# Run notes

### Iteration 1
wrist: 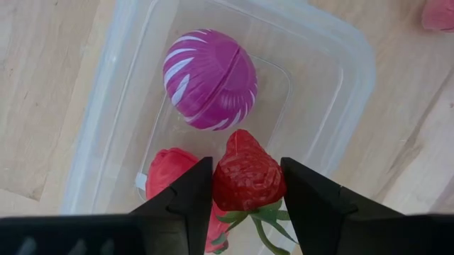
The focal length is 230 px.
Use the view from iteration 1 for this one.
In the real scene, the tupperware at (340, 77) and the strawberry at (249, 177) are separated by 11.1 cm, point to point.
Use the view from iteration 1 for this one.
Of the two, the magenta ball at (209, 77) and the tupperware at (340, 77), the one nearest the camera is the magenta ball.

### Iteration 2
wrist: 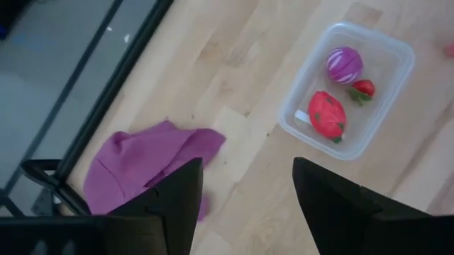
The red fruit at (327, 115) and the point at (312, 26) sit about 16.6 cm from each other.
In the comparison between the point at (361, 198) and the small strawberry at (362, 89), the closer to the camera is the point at (361, 198).
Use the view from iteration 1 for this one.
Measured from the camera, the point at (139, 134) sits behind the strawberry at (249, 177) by 7.5 cm.
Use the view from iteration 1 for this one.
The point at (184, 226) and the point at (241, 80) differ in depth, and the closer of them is the point at (184, 226).
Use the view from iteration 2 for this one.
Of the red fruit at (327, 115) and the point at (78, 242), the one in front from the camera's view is the point at (78, 242).
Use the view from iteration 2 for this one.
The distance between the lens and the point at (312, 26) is 37.8 cm.
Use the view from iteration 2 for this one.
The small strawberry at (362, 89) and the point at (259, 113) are 15.3 cm apart.
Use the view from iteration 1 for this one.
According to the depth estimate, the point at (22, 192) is 17.3 cm from the camera.
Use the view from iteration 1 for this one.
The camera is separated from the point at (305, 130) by 16.4 cm.
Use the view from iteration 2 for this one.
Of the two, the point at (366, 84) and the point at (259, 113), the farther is the point at (259, 113).
